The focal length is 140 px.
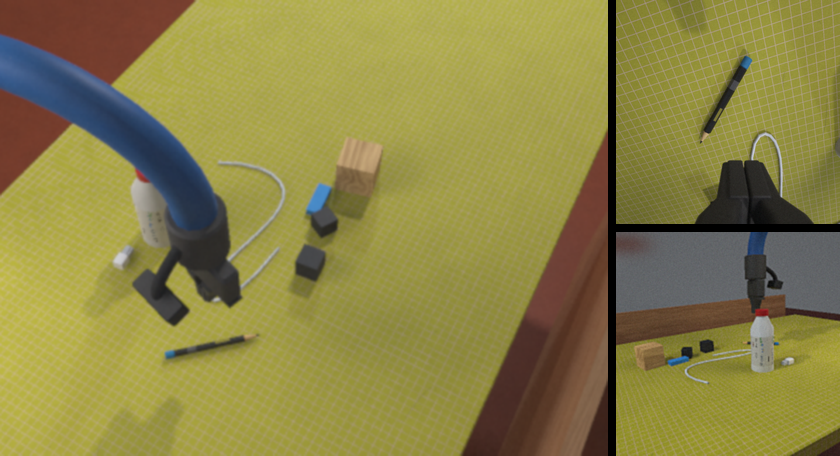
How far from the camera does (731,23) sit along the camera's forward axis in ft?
0.501

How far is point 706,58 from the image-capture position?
0.163m

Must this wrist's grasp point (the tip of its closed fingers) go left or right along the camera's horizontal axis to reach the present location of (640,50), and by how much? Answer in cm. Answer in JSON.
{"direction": "left", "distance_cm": 10.5}

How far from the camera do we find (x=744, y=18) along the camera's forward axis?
0.499 ft

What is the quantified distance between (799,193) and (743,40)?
0.247 m

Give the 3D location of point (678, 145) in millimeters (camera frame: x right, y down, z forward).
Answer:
(-68, 47, 198)

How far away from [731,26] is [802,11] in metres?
0.076

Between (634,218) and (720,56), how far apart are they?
29.1 cm

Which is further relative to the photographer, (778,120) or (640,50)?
(778,120)

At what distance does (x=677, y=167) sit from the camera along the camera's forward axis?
209mm

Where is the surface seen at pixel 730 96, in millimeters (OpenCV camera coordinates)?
(3, -19, 170)

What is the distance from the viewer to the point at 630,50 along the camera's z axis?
15.8 cm

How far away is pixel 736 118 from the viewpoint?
18.8 cm

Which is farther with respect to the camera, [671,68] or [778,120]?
[778,120]

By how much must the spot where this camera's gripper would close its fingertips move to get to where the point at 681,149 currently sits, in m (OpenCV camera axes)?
(-0.073, 0.014, 0.116)

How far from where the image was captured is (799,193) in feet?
0.767

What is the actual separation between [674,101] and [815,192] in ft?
0.857

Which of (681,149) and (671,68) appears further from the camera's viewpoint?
(681,149)

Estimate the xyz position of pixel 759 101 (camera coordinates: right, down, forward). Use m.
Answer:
(0.040, -0.014, 0.181)

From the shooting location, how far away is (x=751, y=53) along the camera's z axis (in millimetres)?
163

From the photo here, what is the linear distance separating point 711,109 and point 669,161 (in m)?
0.100

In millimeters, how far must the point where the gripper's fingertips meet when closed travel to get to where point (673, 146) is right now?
142

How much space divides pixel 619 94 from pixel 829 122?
270mm

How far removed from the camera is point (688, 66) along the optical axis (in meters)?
0.165
